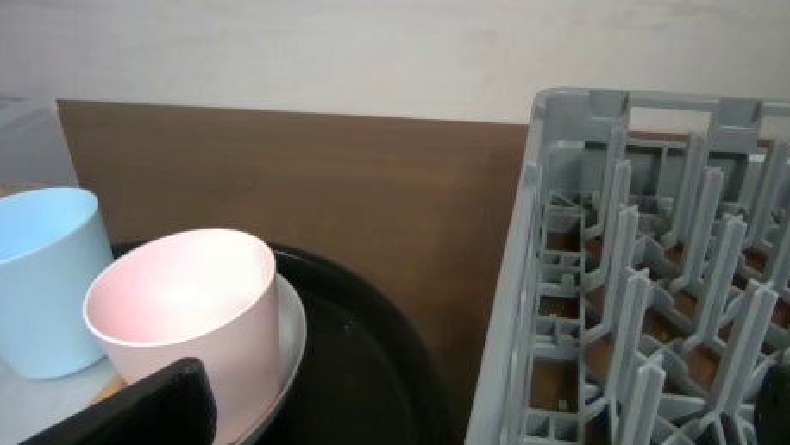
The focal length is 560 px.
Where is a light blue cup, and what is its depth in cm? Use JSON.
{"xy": [16, 282], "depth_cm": 25.6}
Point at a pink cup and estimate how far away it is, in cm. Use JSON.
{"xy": [180, 300], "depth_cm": 27.5}
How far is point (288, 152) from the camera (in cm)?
56.3
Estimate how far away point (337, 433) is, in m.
0.276
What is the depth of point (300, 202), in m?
0.481
